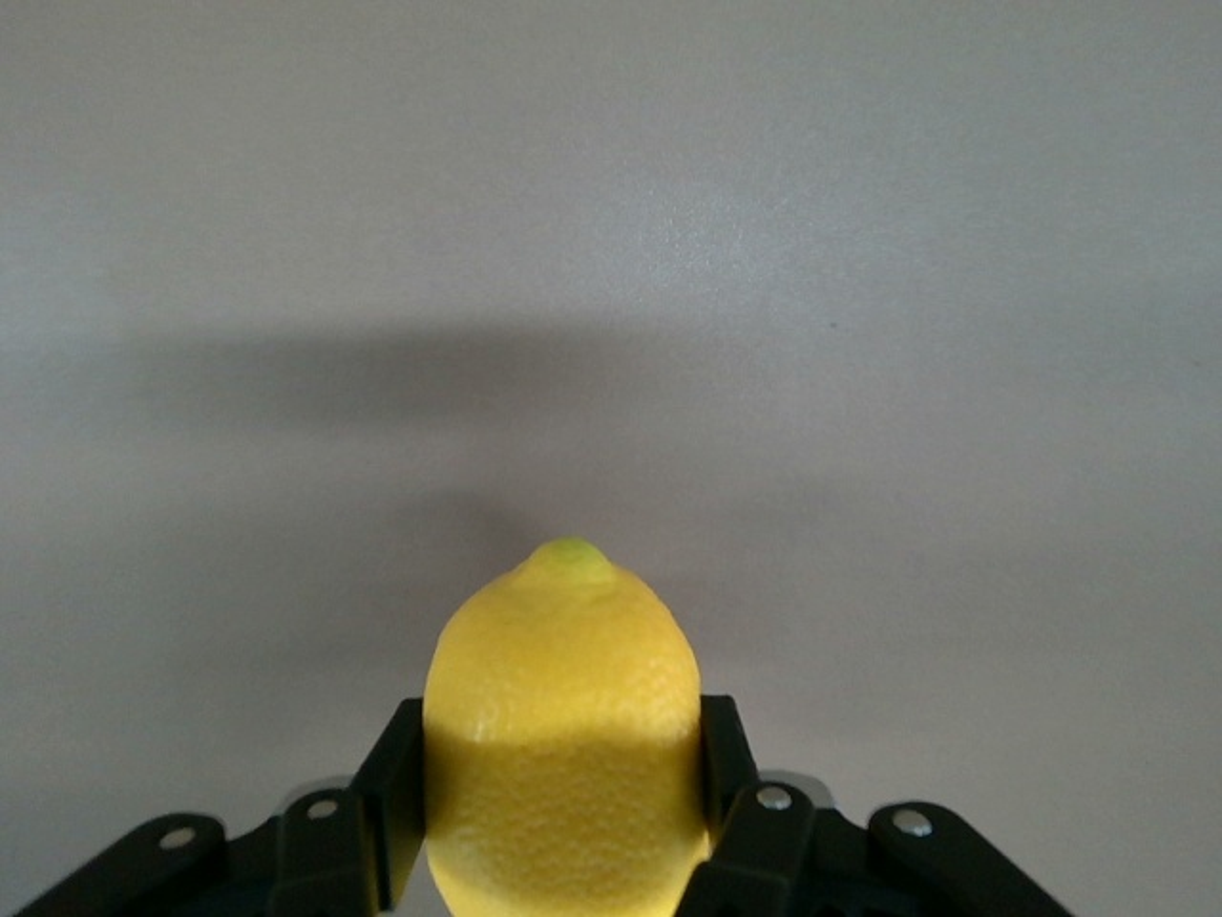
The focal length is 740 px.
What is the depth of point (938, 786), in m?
0.261
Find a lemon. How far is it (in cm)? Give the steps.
Pixel: (562, 688)
Edge pixels: (424, 730), (697, 726)
Size in the image = √((697 − 424)² + (730 − 726)²) = 273 px
Physical size ≈ 5.3 cm
Distance = focal length × physical size / size in the image = 740 × 5.3 / 273 = 14.4 cm
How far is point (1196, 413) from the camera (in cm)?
23.5
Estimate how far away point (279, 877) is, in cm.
9.4
